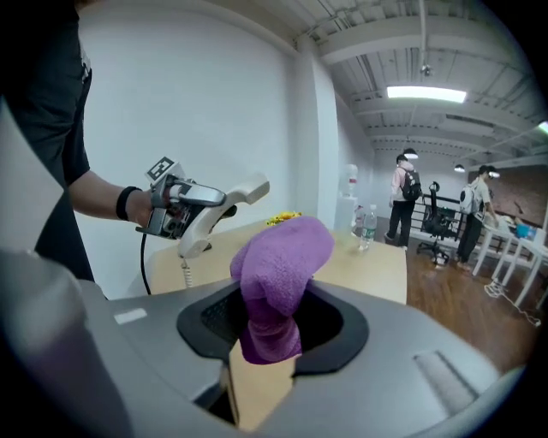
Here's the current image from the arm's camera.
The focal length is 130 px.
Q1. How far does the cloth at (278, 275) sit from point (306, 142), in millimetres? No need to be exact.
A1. 1408mm

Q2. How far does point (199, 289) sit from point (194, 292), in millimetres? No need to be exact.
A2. 5mm

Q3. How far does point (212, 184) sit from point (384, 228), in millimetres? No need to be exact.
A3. 4088mm

